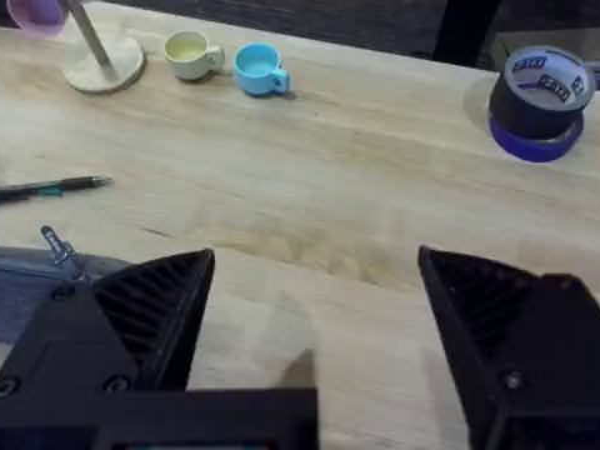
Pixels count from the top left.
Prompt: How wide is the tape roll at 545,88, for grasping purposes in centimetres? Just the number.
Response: 8.8

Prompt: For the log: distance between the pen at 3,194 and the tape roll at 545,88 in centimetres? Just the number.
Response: 61.5

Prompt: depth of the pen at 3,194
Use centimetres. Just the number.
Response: 49.0

